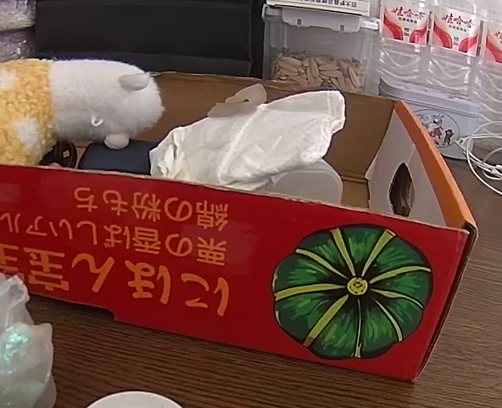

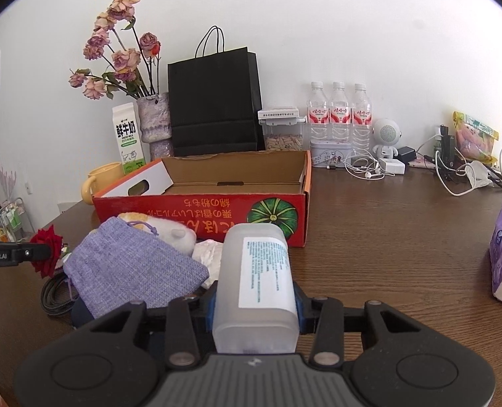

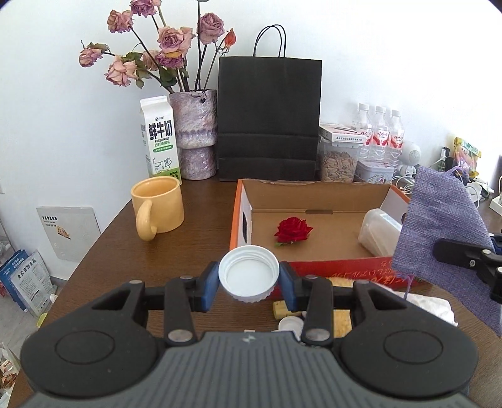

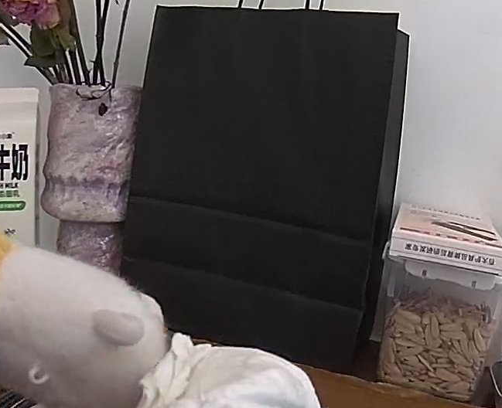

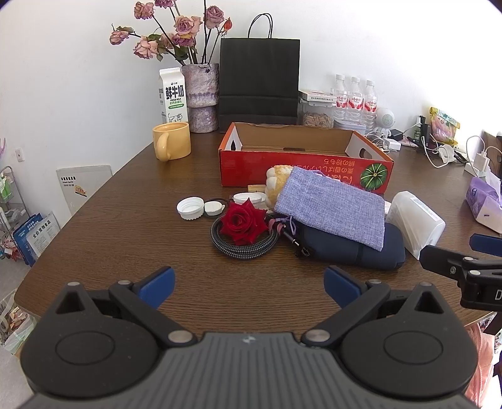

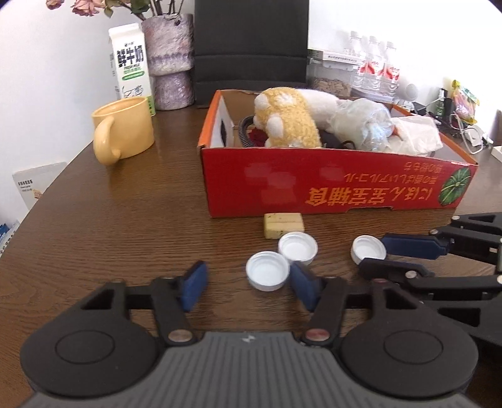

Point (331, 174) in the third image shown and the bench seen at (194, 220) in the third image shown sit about 37.5 cm from each other.
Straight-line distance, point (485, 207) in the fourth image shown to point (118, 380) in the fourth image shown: 48.0 cm.
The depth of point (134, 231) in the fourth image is 58.5 cm.
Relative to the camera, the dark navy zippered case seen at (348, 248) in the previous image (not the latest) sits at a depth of 25.0 cm.
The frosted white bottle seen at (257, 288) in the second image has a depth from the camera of 10.3 cm.
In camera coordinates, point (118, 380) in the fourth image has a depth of 17.6 cm.
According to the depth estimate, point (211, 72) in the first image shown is 55.3 cm from the camera.
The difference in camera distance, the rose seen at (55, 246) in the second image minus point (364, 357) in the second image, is 16.5 cm.
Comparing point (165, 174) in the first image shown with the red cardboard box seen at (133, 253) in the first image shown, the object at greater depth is point (165, 174) in the first image shown.
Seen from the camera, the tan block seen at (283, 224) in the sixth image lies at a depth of 19.1 cm.
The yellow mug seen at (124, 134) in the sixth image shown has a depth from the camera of 29.0 cm.
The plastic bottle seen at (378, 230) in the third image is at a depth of 32.6 cm.
